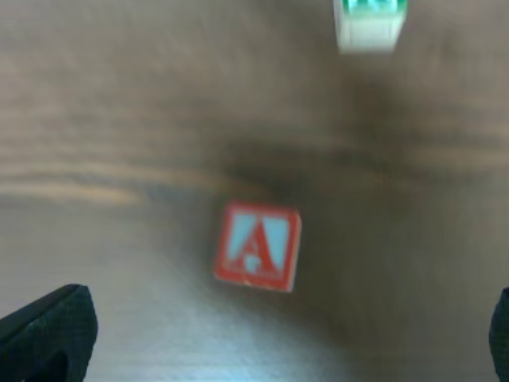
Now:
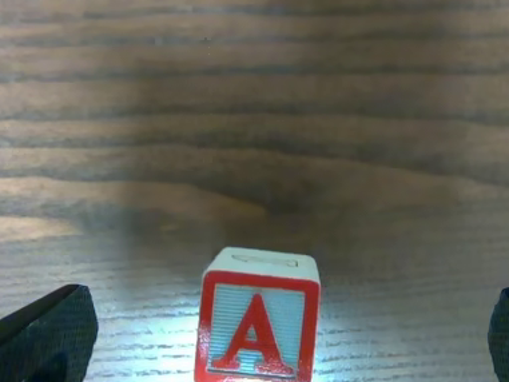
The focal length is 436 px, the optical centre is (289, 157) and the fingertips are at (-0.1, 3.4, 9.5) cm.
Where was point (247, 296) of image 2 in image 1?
[253, 220]
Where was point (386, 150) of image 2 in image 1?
[351, 156]
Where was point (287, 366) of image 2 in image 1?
[276, 270]
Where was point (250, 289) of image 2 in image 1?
[255, 216]
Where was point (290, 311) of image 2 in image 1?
[279, 233]
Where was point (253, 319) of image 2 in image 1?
[255, 236]
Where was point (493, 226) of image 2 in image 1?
[425, 206]
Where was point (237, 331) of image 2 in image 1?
[245, 243]
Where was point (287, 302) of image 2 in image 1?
[278, 227]
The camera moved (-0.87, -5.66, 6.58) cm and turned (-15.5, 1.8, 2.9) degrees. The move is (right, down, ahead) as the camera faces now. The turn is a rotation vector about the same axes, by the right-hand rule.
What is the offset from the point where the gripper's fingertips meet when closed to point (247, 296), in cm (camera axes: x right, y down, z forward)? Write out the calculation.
Match in image 1: (253, 220)
Lens distortion: small
Corrected for the turn = (253, 220) rotated by (15.5, -1.8, -2.9) degrees = (239, 103)
Parallax in y = 103 − 296 = -193 px
Pixels from centre = 103 − 157 = -54 px
Depth = (focal length × move down − pixels from centre × move ahead) / parallax = (436 × (-5.66) − (-54) × 6.58) / (-193) = (-2467.76 − (-355.32)) / (-193) = -2112.44 / (-193) = 10.9 cm
Right of the camera = (x − centre x) × depth / focal length = (247 − 289) × 10.9 / 436 = -1.1 cm
Down from the camera = (y − centre y) × depth / focal length = (296 − 157) × 10.9 / 436 = 3.5 cm
From the fingertips = (right, down, depth) − fingertips = (-1.1, 3.5, 10.9) − (-0.1, 3.4, 9.5) = (-1.0, 0.1, 1.4) cm
Between the fingers? maybe
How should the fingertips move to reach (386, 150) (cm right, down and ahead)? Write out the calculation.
Match in image 1: (351, 156)
Lens distortion: small
Corrected for the turn = (351, 156) rotated by (15.5, -1.8, -2.9) degrees = (336, 32)
Parallax in y = 32 − 150 = -118 px
Pixels from centre = 32 − 157 = -125 px
Depth = (focal length × move down − pixels from centre × move ahead) / parallax = (436 × (-5.66) − (-125) × 6.58) / (-118) = (-2467.76 − (-822.5)) / (-118) = -1645.26 / (-118) = 13.9 cm
Right of the camera = (x − centre x) × depth / focal length = (386 − 289) × 13.9 / 436 = 3.1 cm
Down from the camera = (y − centre y) × depth / focal length = (150 − 157) × 13.9 / 436 = -0.2 cm
From the fingertips = (right, down, depth) − fingertips = (3.1, -0.2, 13.9) − (-0.1, 3.4, 9.5) = (3.2, -3.6, 4.4) cm
Between the fingers? no
